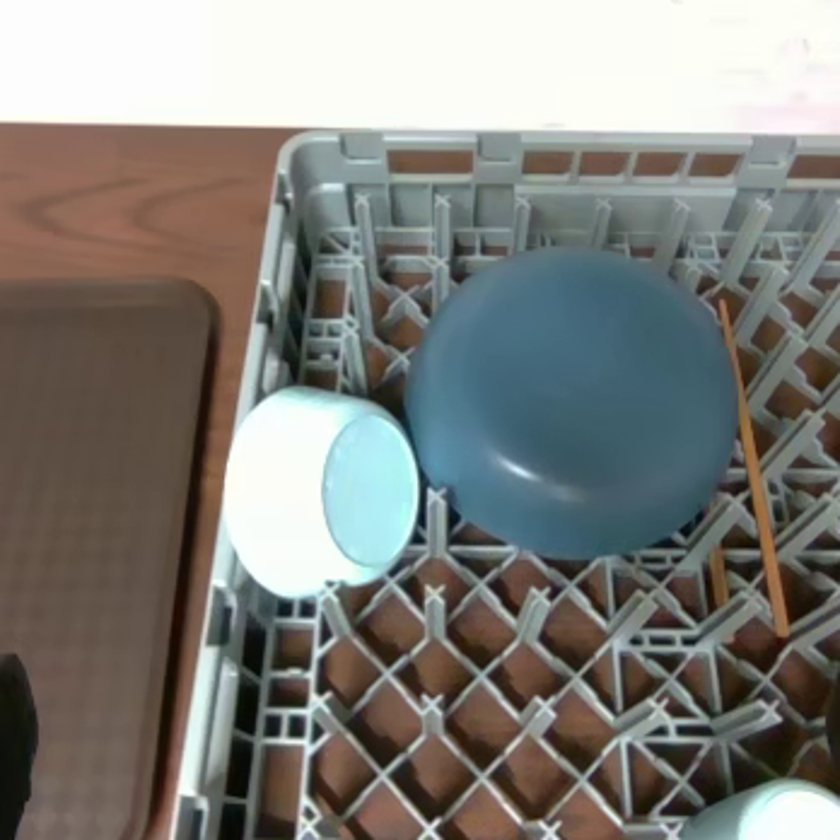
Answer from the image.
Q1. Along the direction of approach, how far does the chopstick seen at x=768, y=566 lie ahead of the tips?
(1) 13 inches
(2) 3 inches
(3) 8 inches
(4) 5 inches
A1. (1)

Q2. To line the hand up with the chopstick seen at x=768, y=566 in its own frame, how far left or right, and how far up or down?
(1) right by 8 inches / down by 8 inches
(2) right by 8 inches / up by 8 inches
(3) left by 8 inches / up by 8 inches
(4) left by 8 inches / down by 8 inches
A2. (1)

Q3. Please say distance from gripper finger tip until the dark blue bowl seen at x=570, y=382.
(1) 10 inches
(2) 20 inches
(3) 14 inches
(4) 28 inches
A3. (3)

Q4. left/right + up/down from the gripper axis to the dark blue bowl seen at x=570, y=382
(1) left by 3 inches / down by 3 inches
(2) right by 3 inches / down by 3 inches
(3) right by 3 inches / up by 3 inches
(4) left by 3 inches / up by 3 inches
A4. (2)

